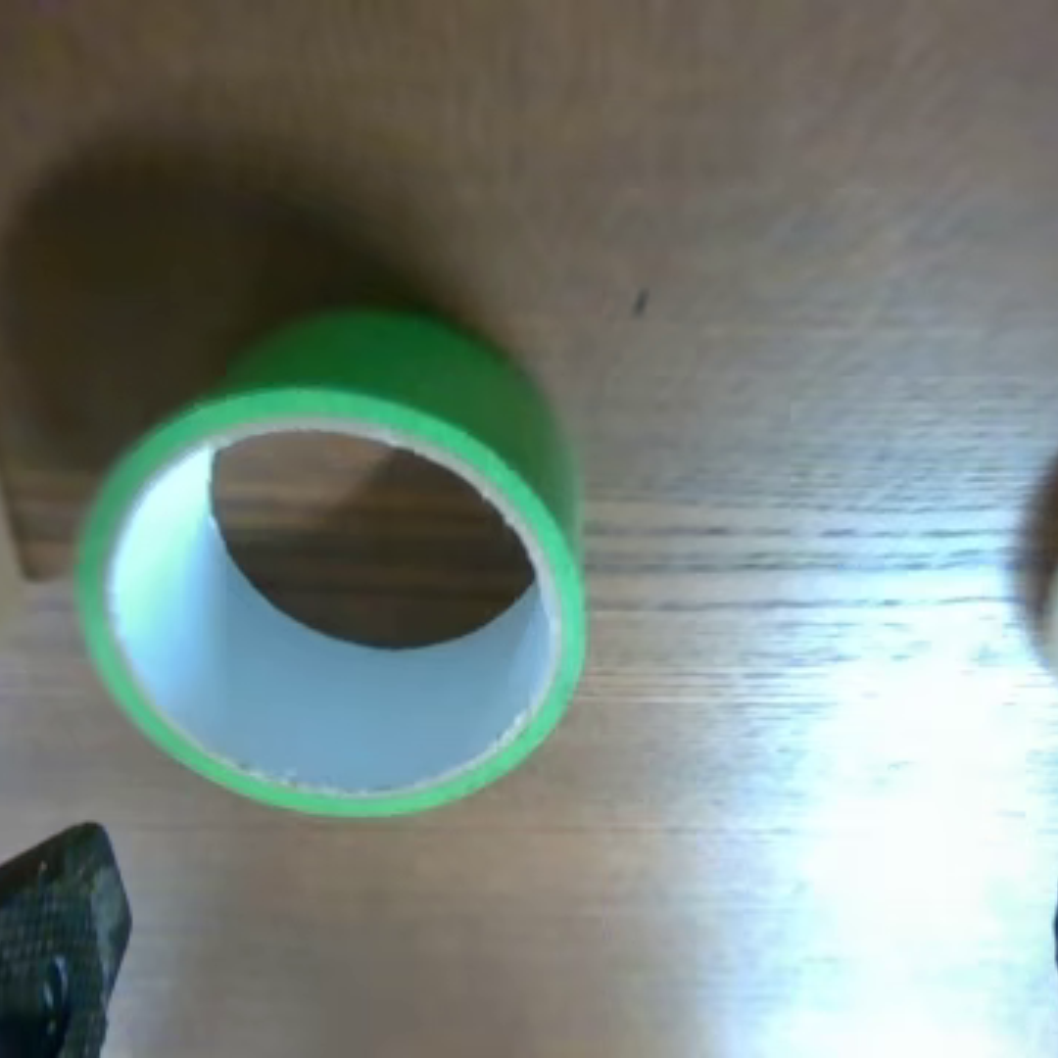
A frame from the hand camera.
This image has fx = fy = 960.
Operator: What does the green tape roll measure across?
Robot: ~3.4 in
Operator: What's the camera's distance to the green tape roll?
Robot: ~8.0 in
